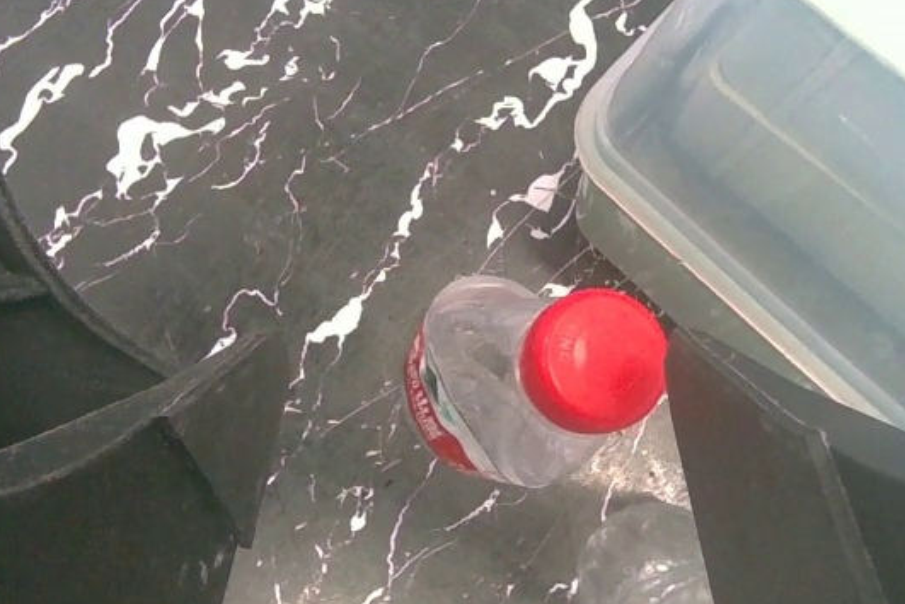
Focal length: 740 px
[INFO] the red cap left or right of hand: right
